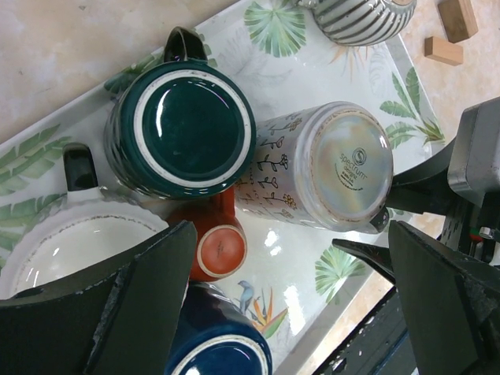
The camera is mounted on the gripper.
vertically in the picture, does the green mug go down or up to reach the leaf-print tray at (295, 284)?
Down.
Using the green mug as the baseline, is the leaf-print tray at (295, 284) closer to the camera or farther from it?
Farther.
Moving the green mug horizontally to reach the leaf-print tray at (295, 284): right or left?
Right.
